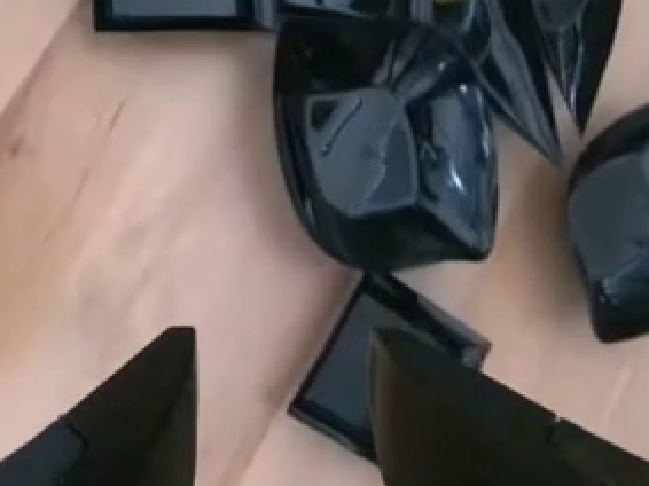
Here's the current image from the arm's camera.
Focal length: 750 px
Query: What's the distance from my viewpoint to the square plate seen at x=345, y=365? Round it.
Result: Looks like 0.28 m.
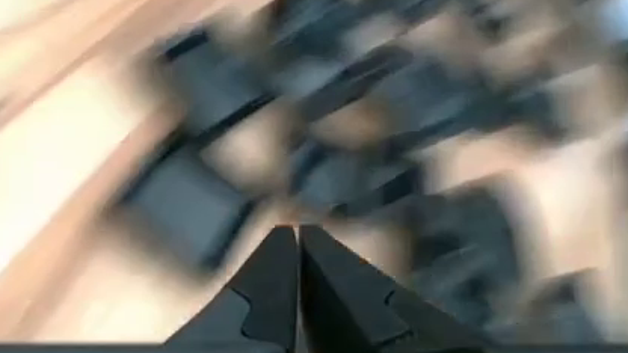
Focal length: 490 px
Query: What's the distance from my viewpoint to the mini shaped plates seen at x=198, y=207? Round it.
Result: Looks like 0.25 m.
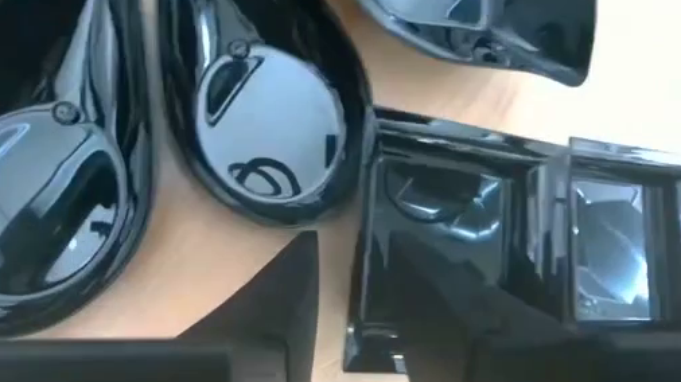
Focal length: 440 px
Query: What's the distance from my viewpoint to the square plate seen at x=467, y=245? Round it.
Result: Looks like 0.13 m.
